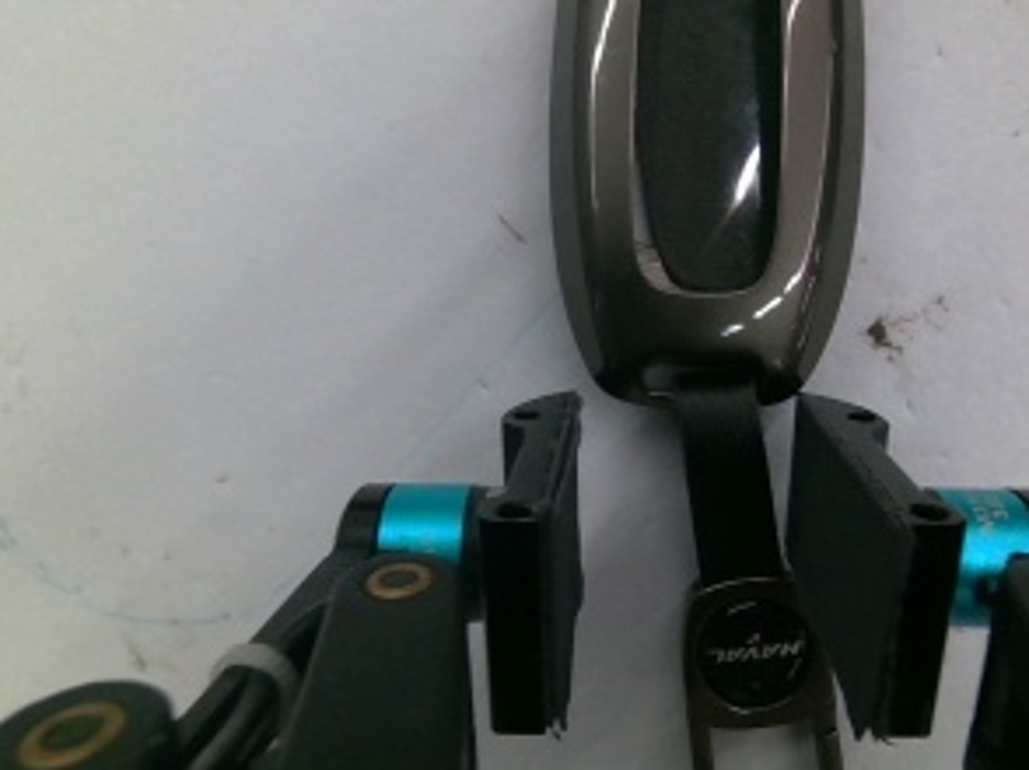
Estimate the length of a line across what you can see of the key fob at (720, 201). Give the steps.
Actual size ≈ 4.1 cm
Endpoints: (554, 201), (855, 201)
Size in the image = 855 - 554 = 301 px
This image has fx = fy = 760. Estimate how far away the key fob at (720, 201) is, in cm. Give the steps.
Distance = focal length × actual size / size in the image = 760 × 4.1 / 301 = 10.4 cm
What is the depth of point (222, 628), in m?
0.121
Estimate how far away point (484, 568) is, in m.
0.070
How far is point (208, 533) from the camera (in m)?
0.121
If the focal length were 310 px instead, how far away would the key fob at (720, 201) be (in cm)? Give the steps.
Distance = focal length × actual size / size in the image = 310 × 4.1 / 301 = 4.2 cm
